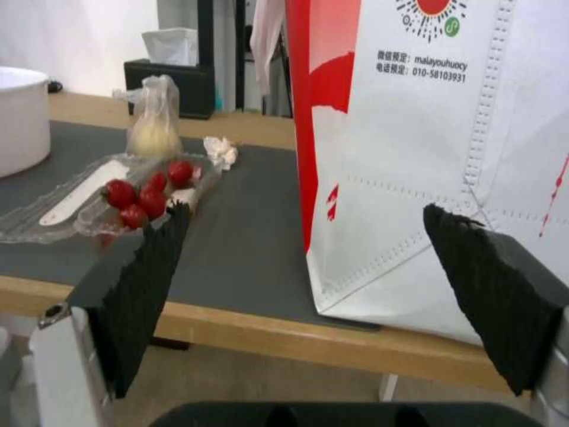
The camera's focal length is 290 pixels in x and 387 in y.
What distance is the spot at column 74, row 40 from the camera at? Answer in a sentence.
I'd estimate 85.6 centimeters.
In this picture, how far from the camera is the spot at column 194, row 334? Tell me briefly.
Somewhere near 25.6 centimeters.
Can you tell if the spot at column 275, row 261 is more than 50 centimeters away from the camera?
No
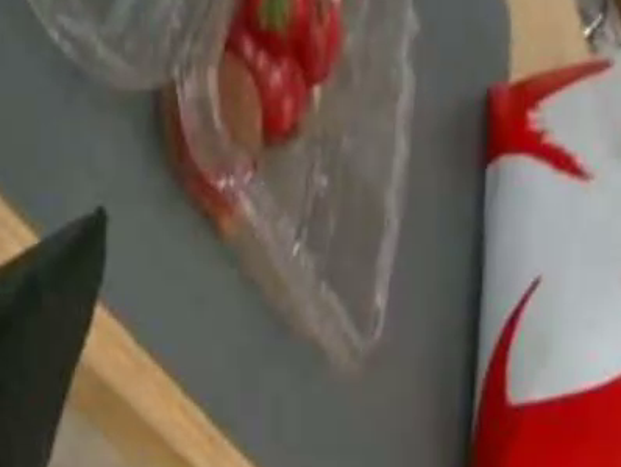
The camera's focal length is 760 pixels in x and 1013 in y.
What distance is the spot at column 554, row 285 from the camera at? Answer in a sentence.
I'd estimate 36.3 centimeters.
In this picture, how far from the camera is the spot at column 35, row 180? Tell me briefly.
Somewhere near 18.2 centimeters.
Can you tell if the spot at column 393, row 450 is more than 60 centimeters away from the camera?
No
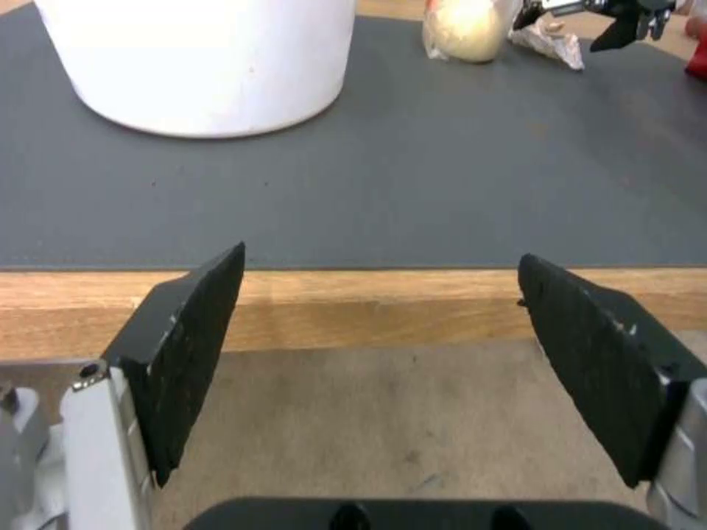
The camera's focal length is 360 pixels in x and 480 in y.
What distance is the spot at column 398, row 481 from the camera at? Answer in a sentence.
I'd estimate 87.7 centimeters.
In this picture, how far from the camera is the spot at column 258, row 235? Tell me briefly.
Somewhere near 16.2 centimeters.
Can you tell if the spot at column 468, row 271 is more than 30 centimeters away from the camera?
No
